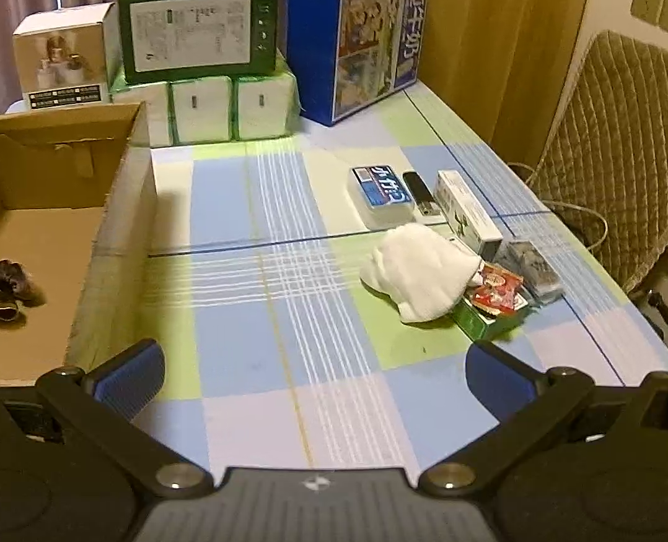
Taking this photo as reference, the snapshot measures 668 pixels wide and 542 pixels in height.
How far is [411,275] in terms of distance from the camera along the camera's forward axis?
1.318 ft

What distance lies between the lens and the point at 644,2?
71.0cm

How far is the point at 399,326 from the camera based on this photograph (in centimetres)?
41.8

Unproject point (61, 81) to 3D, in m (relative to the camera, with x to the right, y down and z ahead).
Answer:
(-0.373, -0.253, 0.513)

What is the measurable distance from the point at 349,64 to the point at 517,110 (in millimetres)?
603

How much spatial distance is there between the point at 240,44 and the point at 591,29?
879 mm

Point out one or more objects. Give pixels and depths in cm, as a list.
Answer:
- long white box (467, 211): 49.1 cm
- green box (199, 17): 49.2 cm
- blue-topped tin (380, 195): 51.0 cm
- white cloth (417, 271): 39.9 cm
- open cardboard box (120, 211): 32.3 cm
- black lighter (417, 192): 56.2 cm

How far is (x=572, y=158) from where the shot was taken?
968mm

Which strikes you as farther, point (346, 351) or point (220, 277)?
point (220, 277)

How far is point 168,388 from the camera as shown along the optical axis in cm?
34.6

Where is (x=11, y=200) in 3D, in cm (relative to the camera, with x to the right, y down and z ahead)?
(-39.1, -7.8, 45.9)

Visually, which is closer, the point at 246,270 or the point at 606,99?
the point at 246,270

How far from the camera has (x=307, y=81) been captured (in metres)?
0.648

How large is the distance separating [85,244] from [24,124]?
151 millimetres

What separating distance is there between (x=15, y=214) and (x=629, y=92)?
1110 millimetres

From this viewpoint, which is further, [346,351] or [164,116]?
[164,116]

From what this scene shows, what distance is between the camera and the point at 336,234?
504 mm

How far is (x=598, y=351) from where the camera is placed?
407 millimetres
